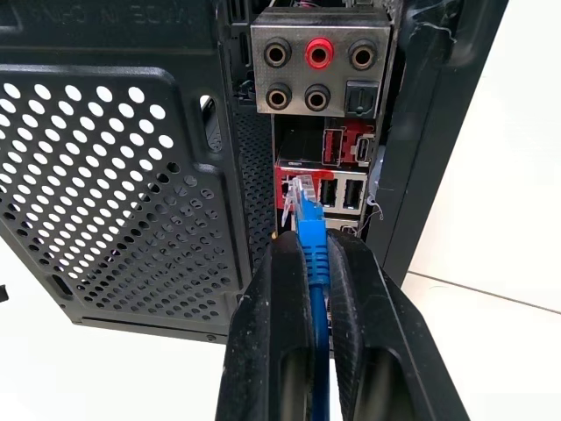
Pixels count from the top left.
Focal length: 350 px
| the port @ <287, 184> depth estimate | 13.2 cm |
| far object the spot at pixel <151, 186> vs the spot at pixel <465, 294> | the spot at pixel <465, 294> |
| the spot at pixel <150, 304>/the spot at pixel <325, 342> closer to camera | the spot at pixel <325, 342> |
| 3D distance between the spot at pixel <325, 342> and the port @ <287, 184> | 7.0 cm |
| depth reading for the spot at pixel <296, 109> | 11.0 cm |
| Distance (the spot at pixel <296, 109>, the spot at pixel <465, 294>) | 19.4 cm |
